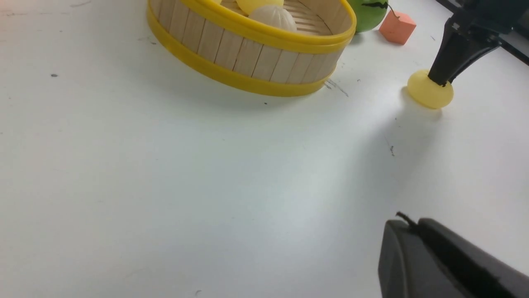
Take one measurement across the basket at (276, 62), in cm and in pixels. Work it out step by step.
Real size ≈ 18.1 cm
Edge pixels: (166, 48), (344, 48)
Size in the image = 344 - 166 = 178 px
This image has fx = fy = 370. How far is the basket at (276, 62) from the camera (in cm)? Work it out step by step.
Distance from the camera = focal length × real size / size in the image = 370 × 18.1 / 178 = 37.6 cm
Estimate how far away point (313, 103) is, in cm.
40.3
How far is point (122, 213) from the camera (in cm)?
23.1
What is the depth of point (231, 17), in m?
0.324
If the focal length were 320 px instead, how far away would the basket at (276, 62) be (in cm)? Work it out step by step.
Distance from the camera = focal length × real size / size in the image = 320 × 18.1 / 178 = 32.5 cm
